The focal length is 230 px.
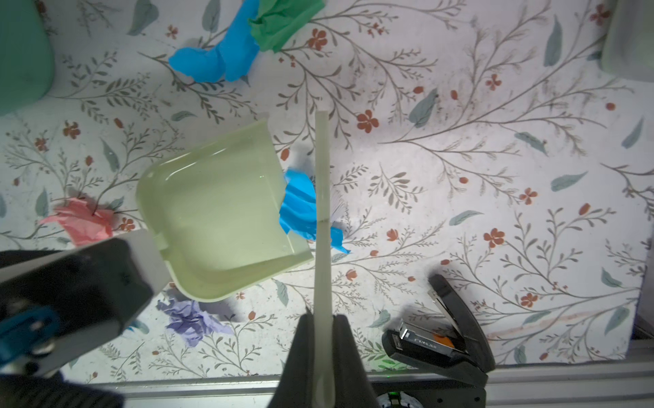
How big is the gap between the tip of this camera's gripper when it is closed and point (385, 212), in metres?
0.145

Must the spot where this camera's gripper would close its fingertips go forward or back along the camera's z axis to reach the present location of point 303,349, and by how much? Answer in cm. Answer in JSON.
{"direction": "back", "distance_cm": 2.2}

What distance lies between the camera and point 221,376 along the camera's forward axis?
271mm

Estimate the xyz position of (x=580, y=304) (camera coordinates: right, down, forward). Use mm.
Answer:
(260, 101, 232)

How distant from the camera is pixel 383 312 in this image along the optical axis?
243mm

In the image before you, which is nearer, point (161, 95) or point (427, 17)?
point (427, 17)

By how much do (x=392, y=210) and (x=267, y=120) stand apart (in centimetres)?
14.1

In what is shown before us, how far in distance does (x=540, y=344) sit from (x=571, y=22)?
287 millimetres

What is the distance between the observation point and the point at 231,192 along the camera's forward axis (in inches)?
8.69

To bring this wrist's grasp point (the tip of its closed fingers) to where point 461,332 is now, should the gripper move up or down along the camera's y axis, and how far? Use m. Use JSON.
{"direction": "down", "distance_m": 0.068}

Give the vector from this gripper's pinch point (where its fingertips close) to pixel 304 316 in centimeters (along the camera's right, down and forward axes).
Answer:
(-0.7, -0.8, -0.6)

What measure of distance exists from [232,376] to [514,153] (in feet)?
1.215

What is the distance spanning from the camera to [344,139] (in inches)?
8.21

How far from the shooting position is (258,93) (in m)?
0.204

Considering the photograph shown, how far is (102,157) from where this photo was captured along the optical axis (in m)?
0.221

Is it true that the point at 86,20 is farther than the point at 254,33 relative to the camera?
Yes

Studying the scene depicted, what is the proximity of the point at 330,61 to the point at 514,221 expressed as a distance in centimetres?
22.0

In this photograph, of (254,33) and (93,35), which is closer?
(254,33)

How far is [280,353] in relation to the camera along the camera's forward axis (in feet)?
0.854

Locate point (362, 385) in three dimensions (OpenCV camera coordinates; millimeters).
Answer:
(10, 47, 61)

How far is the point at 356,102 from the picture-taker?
0.201 meters

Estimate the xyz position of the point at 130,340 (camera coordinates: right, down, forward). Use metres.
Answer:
(-0.226, 0.155, 0.265)

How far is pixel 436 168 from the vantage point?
0.690 feet

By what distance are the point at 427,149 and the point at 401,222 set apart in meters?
0.068

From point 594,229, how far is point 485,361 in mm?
157
